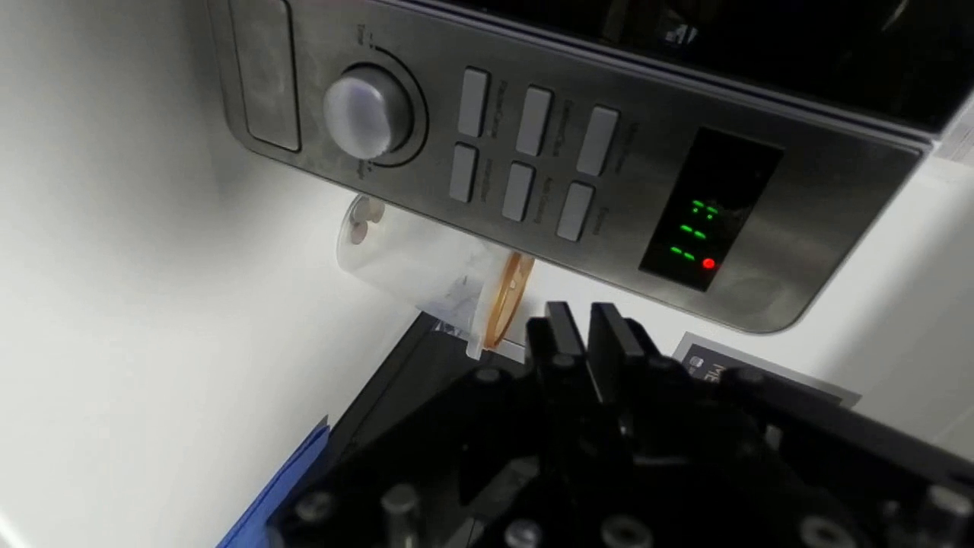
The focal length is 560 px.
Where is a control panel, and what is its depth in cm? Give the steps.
Pixel: (562, 173)
Endpoints: (219, 67), (858, 238)
Size in the image = sqrt((858 - 219)^2 + (238 - 67)^2) = 661 px
Real size ≈ 24.0 cm
Distance = focal length * real size / size in the image = 560 * 24.0 / 661 = 20.3 cm
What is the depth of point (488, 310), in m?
0.39
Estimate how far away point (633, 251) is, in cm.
19.8
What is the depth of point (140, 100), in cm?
22.5
